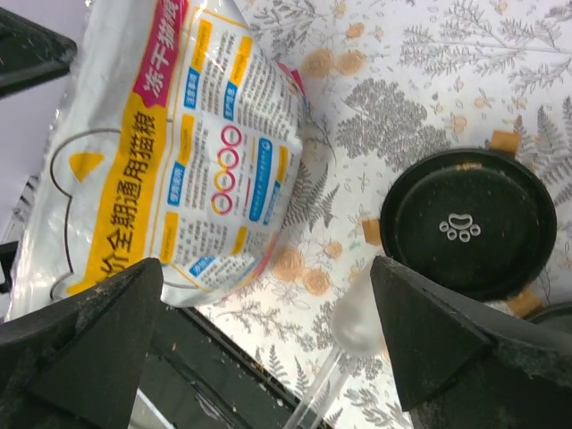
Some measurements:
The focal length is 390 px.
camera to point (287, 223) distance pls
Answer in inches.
Roughly 17.6 in.
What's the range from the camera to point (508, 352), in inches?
2.7 in from the camera.
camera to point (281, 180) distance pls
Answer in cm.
Approximately 35.3 cm.
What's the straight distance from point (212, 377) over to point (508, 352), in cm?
It's about 44.3 cm.
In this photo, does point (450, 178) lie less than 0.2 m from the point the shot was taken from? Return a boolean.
False
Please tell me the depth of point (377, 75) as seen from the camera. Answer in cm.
42.9 cm or so.
